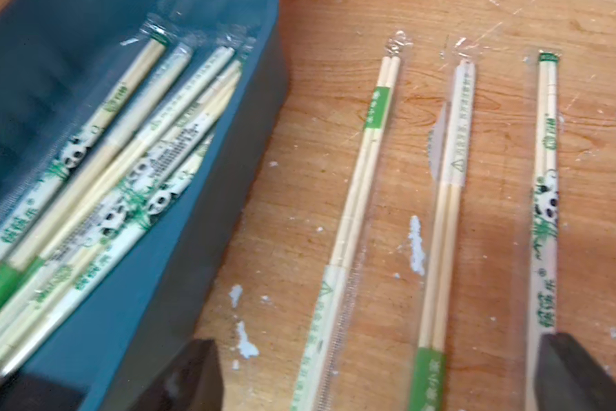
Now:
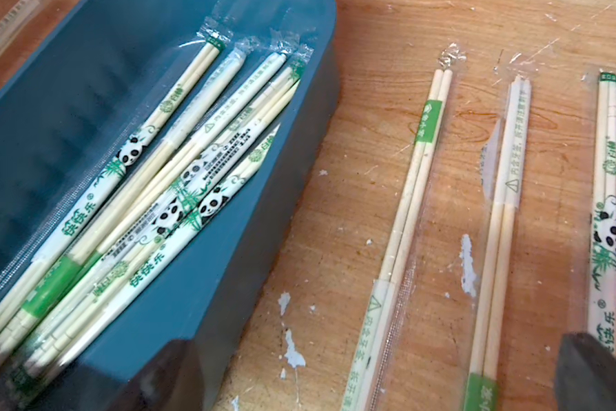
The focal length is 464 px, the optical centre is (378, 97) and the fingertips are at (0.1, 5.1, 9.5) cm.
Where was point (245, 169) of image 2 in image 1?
[193, 165]
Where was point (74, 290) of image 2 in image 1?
[14, 298]
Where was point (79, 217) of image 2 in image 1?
[19, 223]
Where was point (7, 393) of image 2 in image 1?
out of view
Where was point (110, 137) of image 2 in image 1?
[50, 140]
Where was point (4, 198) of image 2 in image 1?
out of view
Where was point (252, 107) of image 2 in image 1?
[199, 102]
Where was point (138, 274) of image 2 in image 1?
[83, 277]
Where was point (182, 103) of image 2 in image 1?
[127, 101]
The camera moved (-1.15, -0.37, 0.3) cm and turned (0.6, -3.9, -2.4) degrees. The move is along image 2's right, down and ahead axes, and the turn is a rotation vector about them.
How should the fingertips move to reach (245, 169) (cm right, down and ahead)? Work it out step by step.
Match in image 1: (193, 165)
Lens distortion: small
With the camera's turn undone = (193, 165) rotated by (-0.6, 3.9, 2.4) degrees = (226, 161)
Shift in x = 226 − 245 = -19 px
Pixels from centre = 226 − 378 = -152 px
Depth = (focal length × move right − pixels from centre × move ahead) / shift = (464 × (-1.15) − (-152) × 0.3) / (-19) = (-533.6 − (-45.6)) / (-19) = -488 / (-19) = 25.7 cm
Right of the camera ≈ -7.4 cm
Down from the camera ≈ 3.8 cm
From the fingertips = (right, down, depth) − fingertips = (-7.4, 3.8, 25.7) − (0.1, 5.1, 9.5) = (-7.5, -1.3, 16.2) cm
Would closing now pinch that exact spot? no
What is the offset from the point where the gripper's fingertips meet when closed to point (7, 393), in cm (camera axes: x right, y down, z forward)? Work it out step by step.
Match in image 1: out of view, so can't triangulate
Estimated depth ≈ 21.5 cm
Right of the camera ≈ -17.3 cm
Down from the camera ≈ 12.9 cm
From the fingertips = (right, down, depth) − fingertips = (-17.3, 12.9, 21.5) − (0.1, 5.1, 9.5) = (-17.4, 7.8, 12.0) cm
Would closing now pinch that exact spot? no
